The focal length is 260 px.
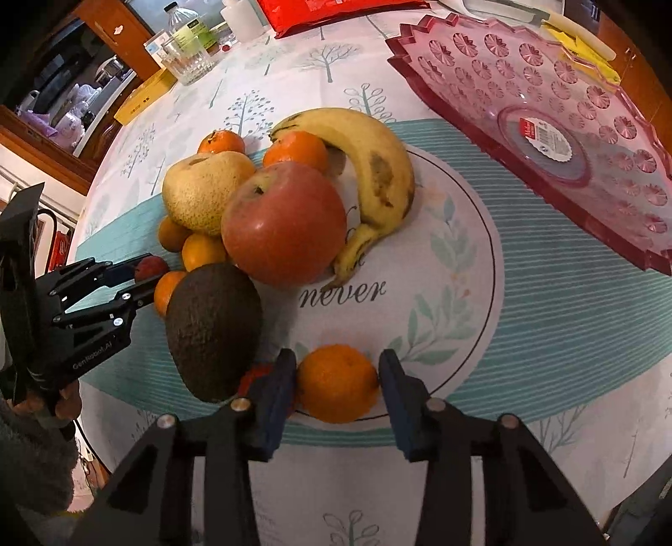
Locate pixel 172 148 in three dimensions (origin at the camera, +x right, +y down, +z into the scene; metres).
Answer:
(-0.213, -0.183, 0.246)

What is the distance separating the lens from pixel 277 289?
16.3 centimetres

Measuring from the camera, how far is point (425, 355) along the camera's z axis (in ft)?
0.438

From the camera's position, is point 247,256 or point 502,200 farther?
point 502,200

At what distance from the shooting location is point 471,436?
2.45 inches

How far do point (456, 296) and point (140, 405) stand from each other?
0.281 m

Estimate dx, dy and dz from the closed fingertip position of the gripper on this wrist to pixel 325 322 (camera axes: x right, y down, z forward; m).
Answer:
(-0.008, -0.017, 0.021)

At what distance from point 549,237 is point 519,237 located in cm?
2.7

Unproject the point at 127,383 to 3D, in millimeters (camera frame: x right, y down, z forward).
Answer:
(-215, 97, 183)

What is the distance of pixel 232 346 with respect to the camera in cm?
12.0

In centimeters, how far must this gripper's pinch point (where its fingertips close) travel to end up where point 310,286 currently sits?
5.1

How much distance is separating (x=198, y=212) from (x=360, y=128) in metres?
0.113

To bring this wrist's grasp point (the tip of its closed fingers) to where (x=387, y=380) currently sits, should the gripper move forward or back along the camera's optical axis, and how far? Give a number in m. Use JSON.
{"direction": "back", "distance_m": 0.028}

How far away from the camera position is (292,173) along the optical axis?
11.1cm

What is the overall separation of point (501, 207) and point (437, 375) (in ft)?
0.381

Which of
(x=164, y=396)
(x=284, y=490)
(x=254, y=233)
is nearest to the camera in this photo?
(x=254, y=233)

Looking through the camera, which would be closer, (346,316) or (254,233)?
(254,233)

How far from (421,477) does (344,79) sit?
1.129ft

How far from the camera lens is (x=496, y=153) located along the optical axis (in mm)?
76

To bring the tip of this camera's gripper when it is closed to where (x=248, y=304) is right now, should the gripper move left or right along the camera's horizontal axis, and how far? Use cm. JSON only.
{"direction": "left", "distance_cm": 4.6}

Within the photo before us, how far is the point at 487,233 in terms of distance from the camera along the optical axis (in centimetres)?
13.9

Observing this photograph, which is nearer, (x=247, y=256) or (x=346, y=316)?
(x=247, y=256)

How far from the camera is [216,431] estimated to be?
0.063 m

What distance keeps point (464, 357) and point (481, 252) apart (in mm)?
64

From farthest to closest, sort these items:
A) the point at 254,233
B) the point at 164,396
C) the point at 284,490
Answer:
the point at 164,396 → the point at 284,490 → the point at 254,233

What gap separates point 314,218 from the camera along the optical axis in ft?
0.371

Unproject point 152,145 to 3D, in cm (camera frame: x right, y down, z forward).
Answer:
(-28.3, -22.0, 27.1)
